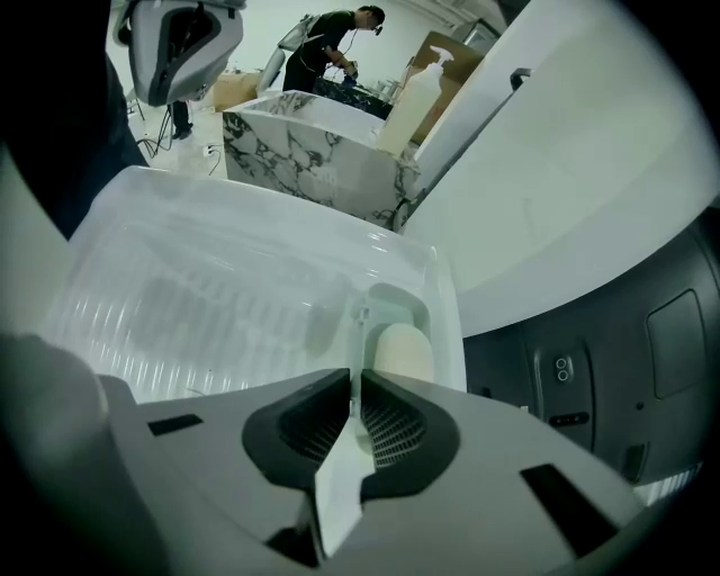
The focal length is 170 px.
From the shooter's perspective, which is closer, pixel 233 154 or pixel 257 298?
pixel 257 298

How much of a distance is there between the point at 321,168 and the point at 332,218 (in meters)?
0.266

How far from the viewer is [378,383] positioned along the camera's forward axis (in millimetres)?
92

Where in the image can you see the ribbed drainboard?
[192,305]

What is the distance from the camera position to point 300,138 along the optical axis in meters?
0.275

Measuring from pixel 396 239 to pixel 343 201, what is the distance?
293 millimetres

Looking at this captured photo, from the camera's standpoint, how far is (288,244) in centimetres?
15.3

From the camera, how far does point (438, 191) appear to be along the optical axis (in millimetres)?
261

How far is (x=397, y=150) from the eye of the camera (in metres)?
0.353

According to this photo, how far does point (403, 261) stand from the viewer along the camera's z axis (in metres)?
0.181

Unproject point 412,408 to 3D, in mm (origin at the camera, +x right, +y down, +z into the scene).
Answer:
(24, 56, 66)

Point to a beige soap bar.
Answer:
[404, 352]

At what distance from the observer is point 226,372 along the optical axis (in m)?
0.121

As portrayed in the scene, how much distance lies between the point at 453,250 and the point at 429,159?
2.850ft

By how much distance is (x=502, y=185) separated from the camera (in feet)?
0.475

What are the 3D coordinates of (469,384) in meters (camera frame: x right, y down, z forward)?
(0.303, 0.273, 0.385)

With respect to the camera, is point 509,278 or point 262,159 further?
point 262,159

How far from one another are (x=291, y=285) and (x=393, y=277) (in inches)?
4.09

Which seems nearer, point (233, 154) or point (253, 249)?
point (253, 249)
